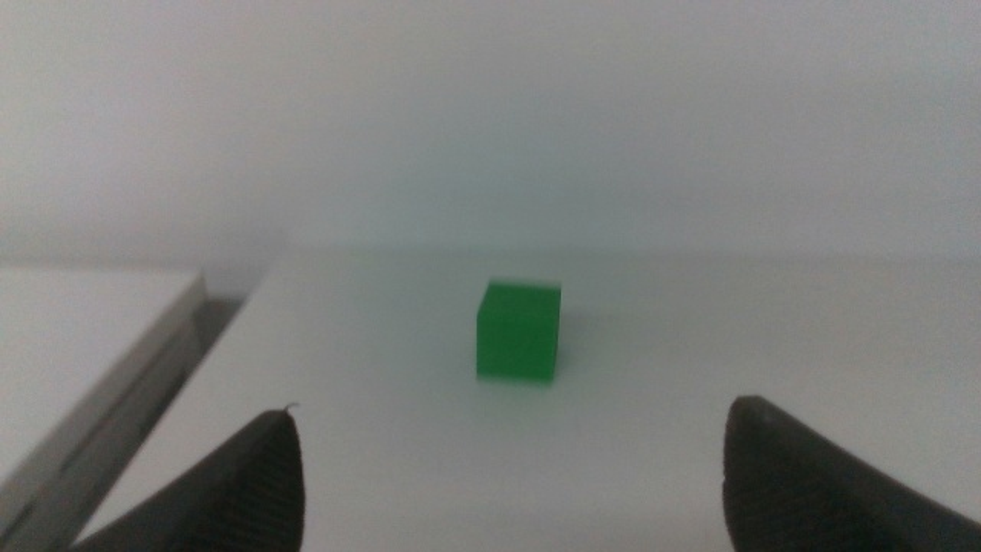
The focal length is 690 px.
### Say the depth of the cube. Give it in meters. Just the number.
0.451

